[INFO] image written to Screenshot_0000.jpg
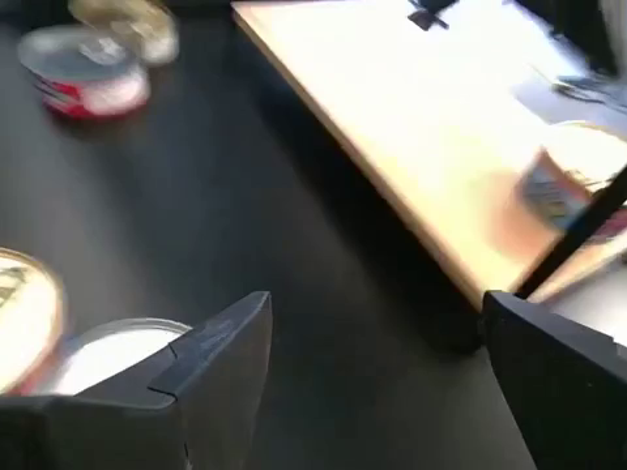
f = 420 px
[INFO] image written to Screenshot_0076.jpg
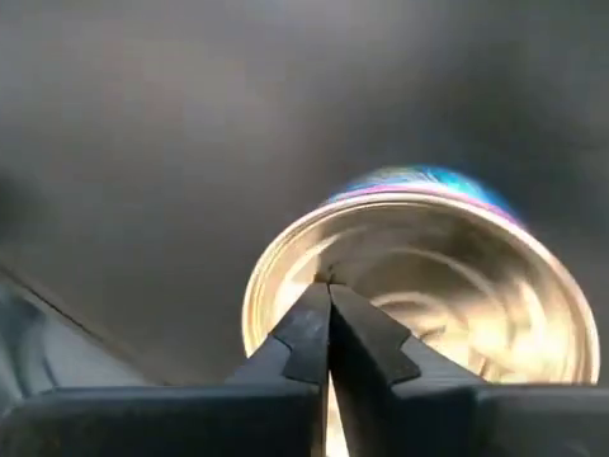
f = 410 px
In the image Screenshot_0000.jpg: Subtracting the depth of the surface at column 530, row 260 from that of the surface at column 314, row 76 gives 4.6 inches.
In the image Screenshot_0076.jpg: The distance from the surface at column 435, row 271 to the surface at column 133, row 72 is 4.7 inches.
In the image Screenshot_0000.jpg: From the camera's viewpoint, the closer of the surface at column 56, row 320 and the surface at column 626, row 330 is the surface at column 56, row 320.
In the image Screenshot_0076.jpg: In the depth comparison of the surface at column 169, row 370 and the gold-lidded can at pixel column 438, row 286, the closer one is the gold-lidded can at pixel column 438, row 286.
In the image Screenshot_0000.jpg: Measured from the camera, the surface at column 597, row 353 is 2.7 inches away.
